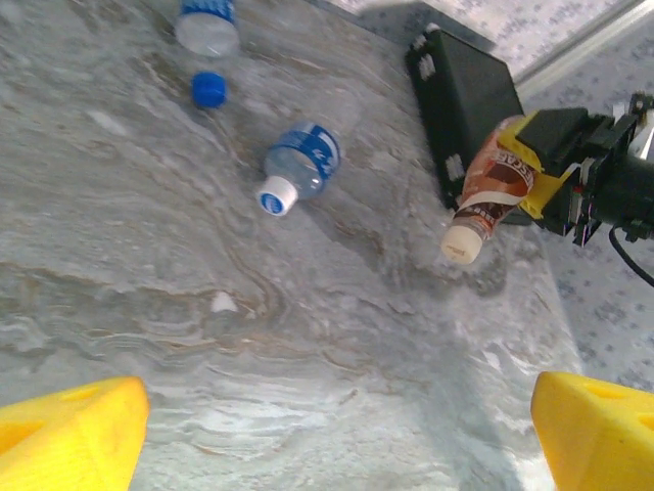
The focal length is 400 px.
Input: Need depth of the black case at (464, 97) from the camera.
Output: About 57.0 centimetres
Input: From the camera, how far is the brownish bottle at (488, 184)?
Output: About 35.2 centimetres
Input: what is distance of point (97, 387) to the camera
Output: About 8.3 centimetres
Input: Find the depth of point (364, 363).
Output: About 40.2 centimetres
